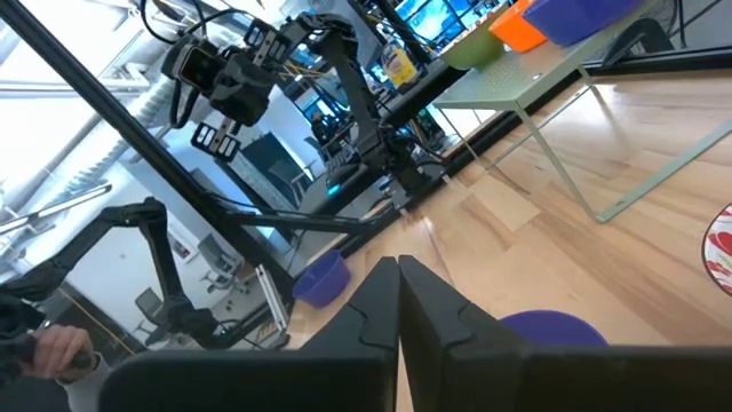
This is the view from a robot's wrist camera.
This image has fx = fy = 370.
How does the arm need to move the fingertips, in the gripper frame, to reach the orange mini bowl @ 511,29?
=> Right by 16.5 centimetres, up by 10.2 centimetres, forward by 38.9 centimetres
